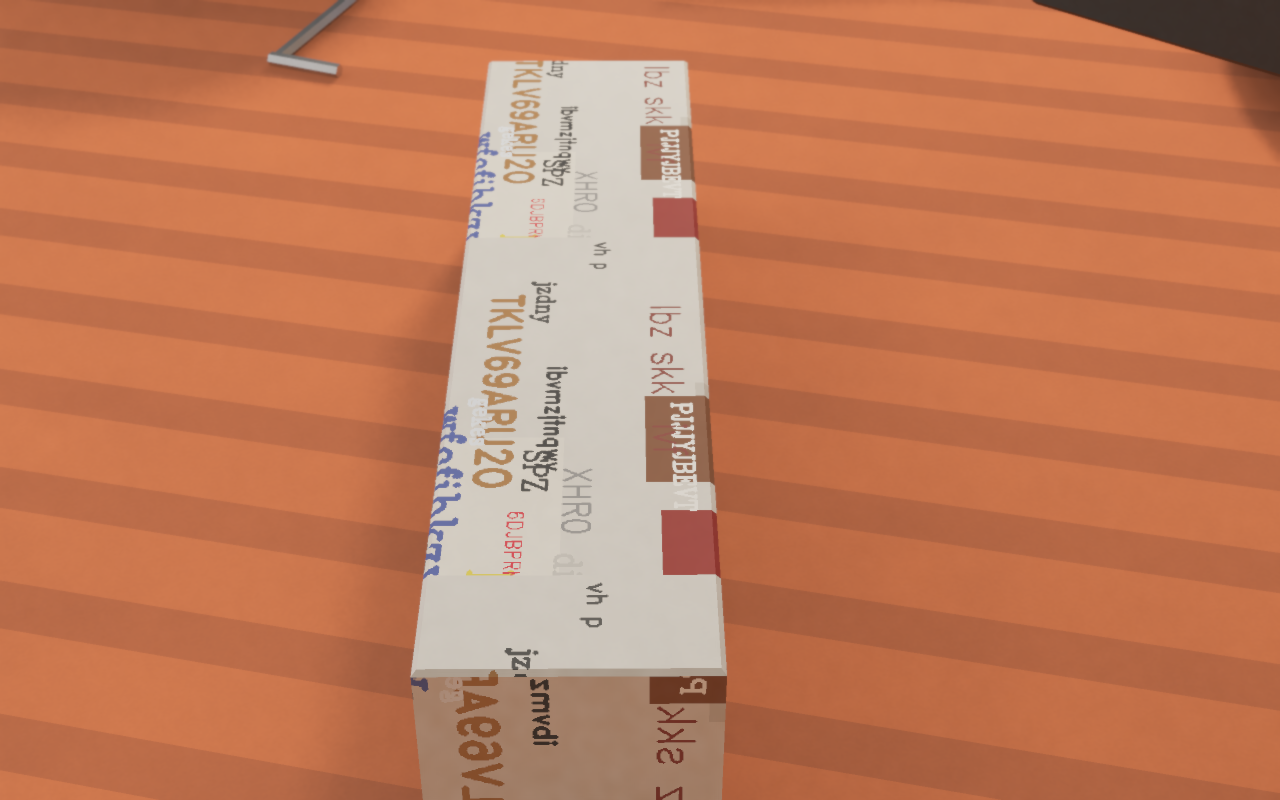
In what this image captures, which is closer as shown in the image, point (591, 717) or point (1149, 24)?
point (591, 717)

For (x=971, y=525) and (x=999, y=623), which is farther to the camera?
(x=971, y=525)

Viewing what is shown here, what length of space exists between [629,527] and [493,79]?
6.11 inches

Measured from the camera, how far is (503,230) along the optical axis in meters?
0.356

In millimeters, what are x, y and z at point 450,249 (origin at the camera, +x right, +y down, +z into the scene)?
(-43, -34, 420)

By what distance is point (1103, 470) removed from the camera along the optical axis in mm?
356

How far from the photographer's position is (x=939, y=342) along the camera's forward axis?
0.391 m

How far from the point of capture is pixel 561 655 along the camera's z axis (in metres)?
0.262

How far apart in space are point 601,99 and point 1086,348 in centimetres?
11.7

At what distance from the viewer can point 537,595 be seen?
0.894 feet

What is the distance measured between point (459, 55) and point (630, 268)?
17.7 centimetres

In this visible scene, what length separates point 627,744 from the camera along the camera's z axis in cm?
26.9

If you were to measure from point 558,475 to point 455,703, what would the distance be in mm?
47

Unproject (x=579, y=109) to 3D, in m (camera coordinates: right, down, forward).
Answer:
(-0.013, -0.063, 0.396)

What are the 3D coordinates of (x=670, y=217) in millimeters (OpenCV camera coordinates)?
(6, -36, 360)

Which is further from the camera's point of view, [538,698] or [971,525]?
[971,525]

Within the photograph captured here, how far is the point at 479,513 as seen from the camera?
288 millimetres

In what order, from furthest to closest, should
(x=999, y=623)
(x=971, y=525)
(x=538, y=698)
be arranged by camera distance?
1. (x=971, y=525)
2. (x=999, y=623)
3. (x=538, y=698)

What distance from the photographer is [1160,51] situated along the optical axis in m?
0.503

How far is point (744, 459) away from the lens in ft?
1.177

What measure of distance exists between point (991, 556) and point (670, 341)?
71 millimetres

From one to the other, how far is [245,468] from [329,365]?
0.036 meters

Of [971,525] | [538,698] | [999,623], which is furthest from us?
[971,525]
